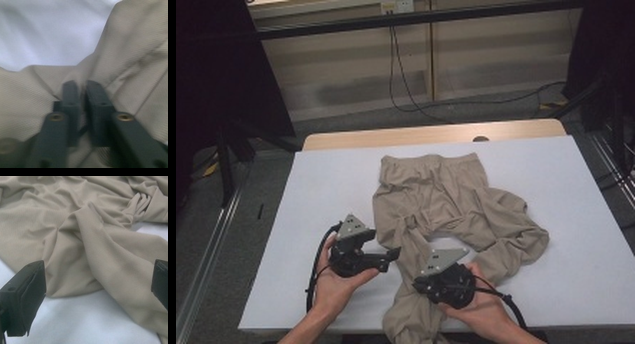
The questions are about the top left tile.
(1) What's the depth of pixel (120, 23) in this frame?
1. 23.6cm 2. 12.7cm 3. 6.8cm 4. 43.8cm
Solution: 2. 12.7cm
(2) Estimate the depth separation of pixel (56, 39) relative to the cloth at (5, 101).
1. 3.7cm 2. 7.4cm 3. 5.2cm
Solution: 3. 5.2cm
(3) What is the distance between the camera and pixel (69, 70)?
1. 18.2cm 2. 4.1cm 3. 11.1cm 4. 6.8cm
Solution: 3. 11.1cm
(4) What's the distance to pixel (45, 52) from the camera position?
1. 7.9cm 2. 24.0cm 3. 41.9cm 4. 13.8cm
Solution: 4. 13.8cm
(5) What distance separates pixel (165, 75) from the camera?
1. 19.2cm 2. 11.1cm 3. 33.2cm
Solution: 2. 11.1cm
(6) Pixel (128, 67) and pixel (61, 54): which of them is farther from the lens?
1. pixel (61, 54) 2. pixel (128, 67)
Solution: 1. pixel (61, 54)
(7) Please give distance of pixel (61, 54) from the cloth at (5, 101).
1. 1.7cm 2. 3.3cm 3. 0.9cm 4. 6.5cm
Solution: 4. 6.5cm
